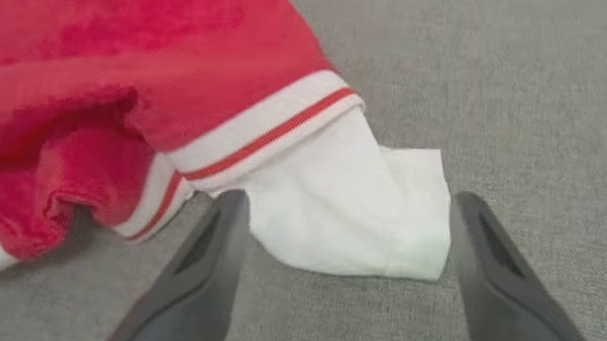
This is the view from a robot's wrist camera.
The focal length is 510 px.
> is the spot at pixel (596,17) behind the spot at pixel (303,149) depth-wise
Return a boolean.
True
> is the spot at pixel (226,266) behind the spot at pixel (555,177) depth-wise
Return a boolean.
False
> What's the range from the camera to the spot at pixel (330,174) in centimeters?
Roughly 17.8 centimeters
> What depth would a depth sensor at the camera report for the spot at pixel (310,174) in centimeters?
Roughly 17.9 centimeters
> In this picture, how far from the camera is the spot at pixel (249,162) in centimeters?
Roughly 17.7 centimeters
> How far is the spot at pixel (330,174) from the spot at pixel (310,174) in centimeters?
Roughly 0.7 centimeters
